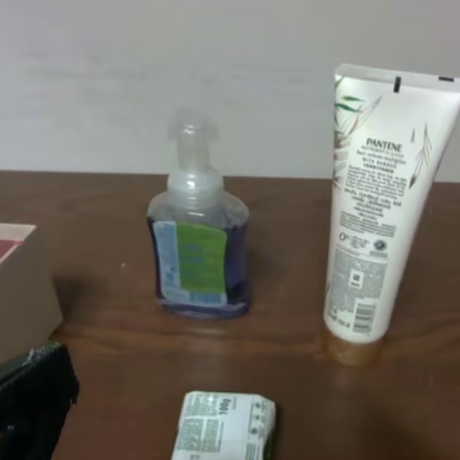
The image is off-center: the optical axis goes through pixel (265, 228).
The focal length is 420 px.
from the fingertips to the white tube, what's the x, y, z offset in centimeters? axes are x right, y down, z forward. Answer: (7.4, -4.8, 15.7)
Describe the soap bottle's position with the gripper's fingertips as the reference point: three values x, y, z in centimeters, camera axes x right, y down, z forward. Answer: (-4.9, -2.3, 21.8)
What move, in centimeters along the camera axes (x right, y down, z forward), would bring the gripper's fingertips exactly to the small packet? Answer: (-2.2, 8.0, 14.4)
